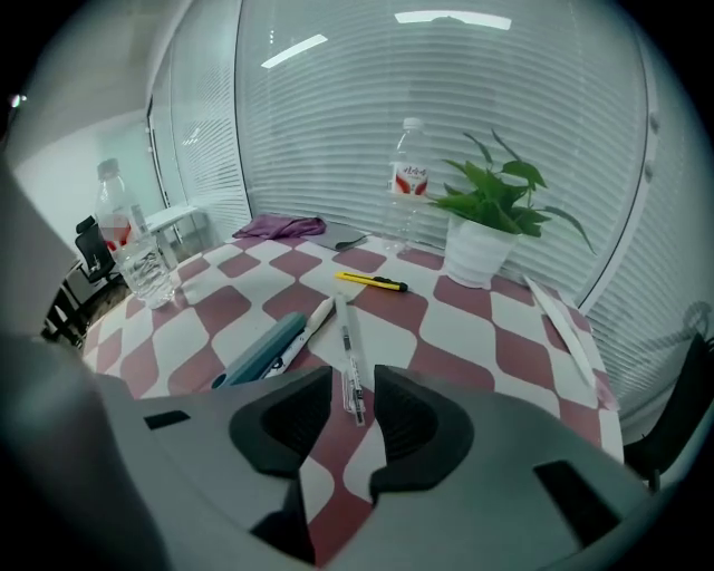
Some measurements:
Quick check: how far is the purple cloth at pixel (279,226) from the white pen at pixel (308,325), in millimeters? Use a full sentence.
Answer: The segment joining the purple cloth at pixel (279,226) and the white pen at pixel (308,325) has a length of 292 mm.
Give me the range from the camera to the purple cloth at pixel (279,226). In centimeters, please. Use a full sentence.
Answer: Looking through the camera, the purple cloth at pixel (279,226) is about 36.0 cm away.
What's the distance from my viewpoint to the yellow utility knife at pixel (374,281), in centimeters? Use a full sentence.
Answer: The yellow utility knife at pixel (374,281) is at a depth of 22.7 cm.
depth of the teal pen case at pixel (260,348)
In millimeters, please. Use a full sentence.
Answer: The teal pen case at pixel (260,348) is at a depth of 126 mm.
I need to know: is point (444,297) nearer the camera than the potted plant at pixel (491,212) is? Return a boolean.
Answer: False
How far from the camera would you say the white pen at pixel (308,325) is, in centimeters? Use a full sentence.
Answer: Along the camera's viewing axis, the white pen at pixel (308,325) is 16.2 cm out.
